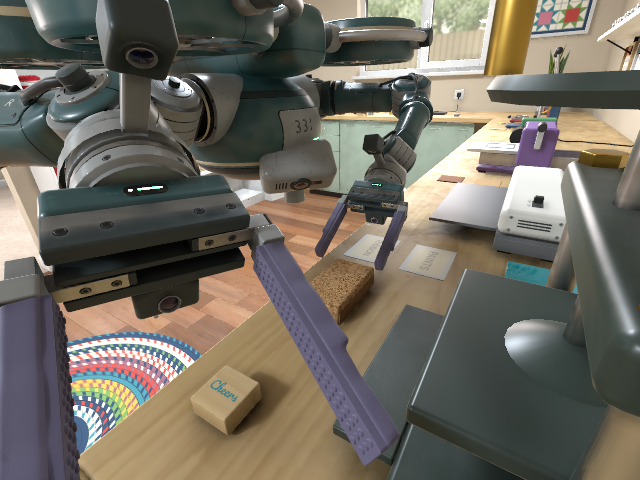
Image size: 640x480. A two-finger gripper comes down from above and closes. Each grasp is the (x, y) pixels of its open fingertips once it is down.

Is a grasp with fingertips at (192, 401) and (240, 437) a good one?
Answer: Yes

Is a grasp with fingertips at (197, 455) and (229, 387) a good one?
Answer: No

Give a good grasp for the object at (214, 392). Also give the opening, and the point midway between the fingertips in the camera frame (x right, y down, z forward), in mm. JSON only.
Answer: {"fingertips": [[198, 384], [260, 433]], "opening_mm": 88, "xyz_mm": [-86, 154, 296]}

